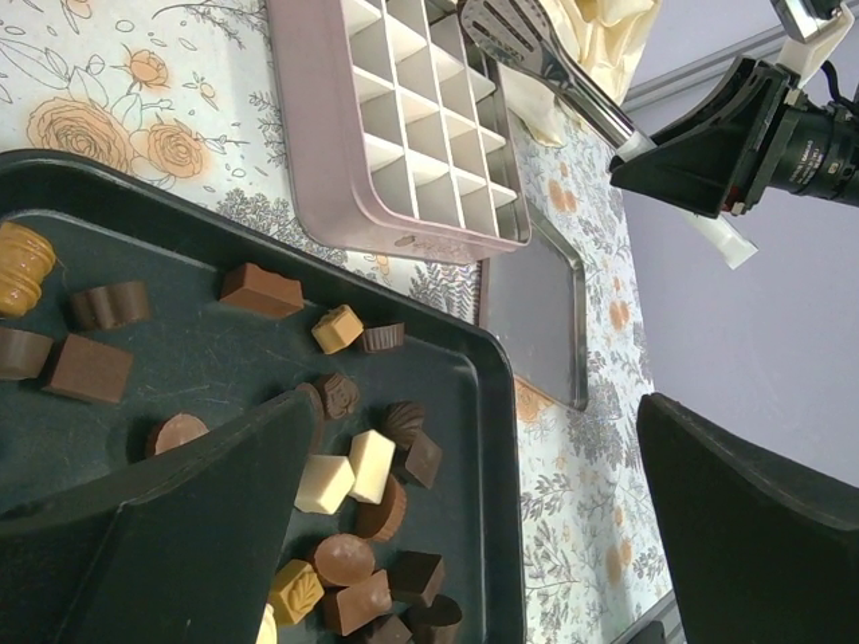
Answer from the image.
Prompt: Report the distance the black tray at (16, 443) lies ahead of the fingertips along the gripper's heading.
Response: 1.5 centimeters or so.

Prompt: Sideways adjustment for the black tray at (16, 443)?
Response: It comes to 16.1 centimeters to the left.

